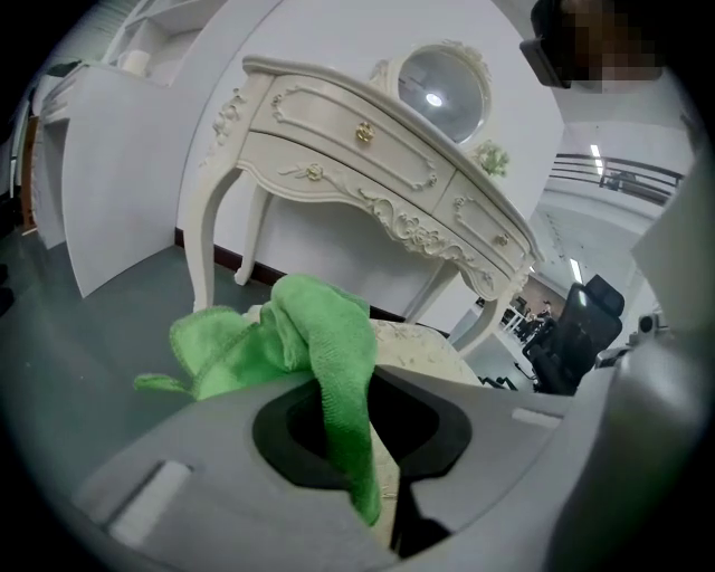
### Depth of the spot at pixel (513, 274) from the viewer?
around 41.4cm

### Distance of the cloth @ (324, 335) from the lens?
around 8.6cm

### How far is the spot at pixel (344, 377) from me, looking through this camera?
around 7.7cm

